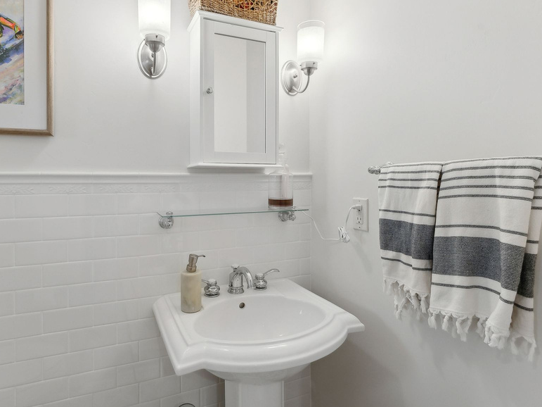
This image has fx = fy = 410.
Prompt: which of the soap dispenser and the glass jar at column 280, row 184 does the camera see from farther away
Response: the glass jar

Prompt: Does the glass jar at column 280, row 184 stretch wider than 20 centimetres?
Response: no

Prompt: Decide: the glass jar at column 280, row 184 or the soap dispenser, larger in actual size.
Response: the glass jar

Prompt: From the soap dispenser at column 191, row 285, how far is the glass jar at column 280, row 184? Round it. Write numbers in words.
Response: forty-nine centimetres

